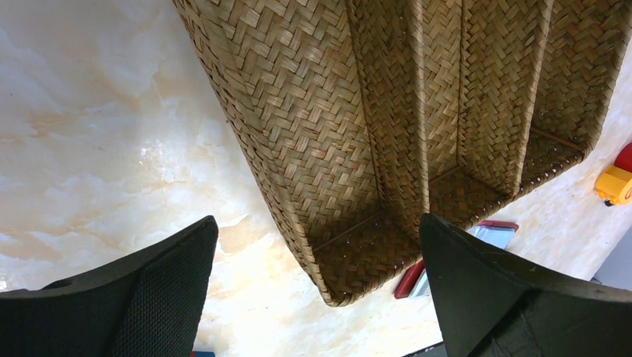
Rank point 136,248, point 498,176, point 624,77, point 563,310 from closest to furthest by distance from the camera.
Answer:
point 563,310 → point 136,248 → point 498,176 → point 624,77

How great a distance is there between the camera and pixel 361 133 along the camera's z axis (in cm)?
23.5

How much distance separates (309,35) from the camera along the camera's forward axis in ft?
0.614

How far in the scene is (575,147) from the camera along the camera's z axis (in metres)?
0.271

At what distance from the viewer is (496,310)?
8.7 cm

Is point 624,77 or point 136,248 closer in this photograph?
point 136,248

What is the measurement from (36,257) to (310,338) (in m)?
0.246

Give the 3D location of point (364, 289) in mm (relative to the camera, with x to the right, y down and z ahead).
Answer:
(33, 74, 224)

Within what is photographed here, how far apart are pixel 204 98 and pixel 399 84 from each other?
0.340ft

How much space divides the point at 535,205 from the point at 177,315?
44.5 cm

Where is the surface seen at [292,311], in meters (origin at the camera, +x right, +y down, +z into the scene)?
(-0.021, 0.121, 0.305)

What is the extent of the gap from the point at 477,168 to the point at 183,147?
0.225 metres

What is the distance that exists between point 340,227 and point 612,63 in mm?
226

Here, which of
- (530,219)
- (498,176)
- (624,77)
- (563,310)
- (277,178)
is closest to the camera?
(563,310)

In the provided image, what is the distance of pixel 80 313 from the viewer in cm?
6.1

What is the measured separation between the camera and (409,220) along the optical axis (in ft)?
0.786

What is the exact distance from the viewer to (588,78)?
0.812 ft

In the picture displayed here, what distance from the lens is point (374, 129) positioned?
226 mm

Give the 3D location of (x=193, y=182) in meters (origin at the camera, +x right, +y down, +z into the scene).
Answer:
(-0.073, 0.003, 0.201)

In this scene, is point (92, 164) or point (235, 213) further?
point (235, 213)

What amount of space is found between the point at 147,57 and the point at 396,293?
1.052 feet

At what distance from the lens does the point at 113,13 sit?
14.6cm

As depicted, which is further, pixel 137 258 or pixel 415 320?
pixel 415 320
